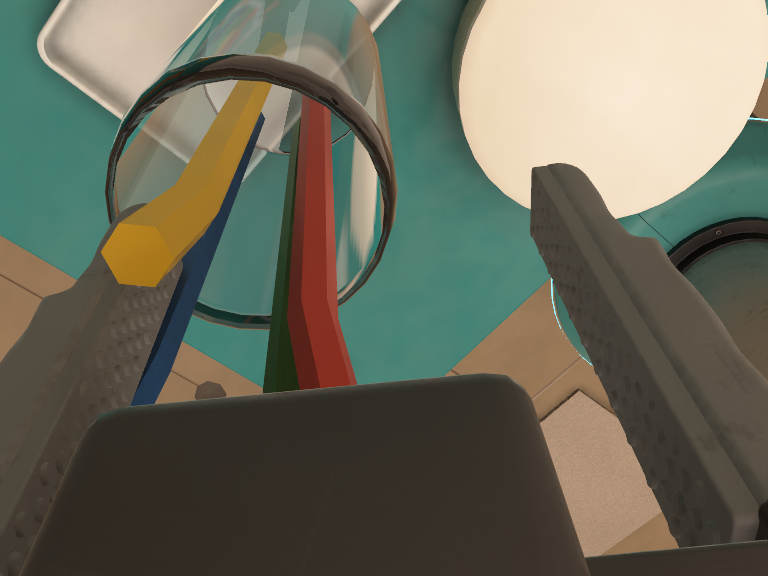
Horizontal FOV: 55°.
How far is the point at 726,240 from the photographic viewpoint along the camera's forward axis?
0.776 metres

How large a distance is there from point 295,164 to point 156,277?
0.467ft

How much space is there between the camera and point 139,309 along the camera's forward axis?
13.9 centimetres

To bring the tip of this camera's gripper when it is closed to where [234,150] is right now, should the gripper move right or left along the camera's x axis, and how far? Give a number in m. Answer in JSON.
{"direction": "left", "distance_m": 0.025}

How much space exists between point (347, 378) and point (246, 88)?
10.3cm

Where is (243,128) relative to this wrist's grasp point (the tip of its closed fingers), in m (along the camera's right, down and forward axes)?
(-0.025, -0.021, 0.001)

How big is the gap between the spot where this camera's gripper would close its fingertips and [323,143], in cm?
5.7

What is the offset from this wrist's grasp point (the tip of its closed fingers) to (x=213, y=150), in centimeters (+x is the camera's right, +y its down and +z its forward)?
(-2.7, -1.1, -2.1)

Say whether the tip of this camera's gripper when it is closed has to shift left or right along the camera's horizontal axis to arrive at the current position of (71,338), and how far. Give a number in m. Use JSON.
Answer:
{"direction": "left", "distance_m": 0.043}

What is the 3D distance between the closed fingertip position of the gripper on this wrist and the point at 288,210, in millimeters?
52

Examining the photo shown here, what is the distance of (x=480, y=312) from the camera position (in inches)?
15.43

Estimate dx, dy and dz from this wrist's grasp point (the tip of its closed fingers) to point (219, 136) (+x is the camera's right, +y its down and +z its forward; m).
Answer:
(-0.028, -0.016, -0.012)

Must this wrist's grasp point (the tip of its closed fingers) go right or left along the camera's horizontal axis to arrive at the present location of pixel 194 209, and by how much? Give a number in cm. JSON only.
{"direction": "left", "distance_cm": 2.4}

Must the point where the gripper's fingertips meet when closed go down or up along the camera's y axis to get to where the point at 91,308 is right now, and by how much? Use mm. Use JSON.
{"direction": "down", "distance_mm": 20}

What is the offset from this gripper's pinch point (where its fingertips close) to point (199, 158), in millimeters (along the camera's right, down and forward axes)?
(-29, -9, -25)

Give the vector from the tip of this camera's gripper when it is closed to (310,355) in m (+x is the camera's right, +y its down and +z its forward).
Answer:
(-0.006, 0.028, -0.041)

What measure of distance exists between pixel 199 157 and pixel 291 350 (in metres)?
0.045

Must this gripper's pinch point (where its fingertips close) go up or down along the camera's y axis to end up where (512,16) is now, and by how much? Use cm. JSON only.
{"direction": "up", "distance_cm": 8.6}

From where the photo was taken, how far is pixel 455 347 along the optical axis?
403 mm

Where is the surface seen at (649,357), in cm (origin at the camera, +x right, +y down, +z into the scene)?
(3.7, 1.0, 10.2)
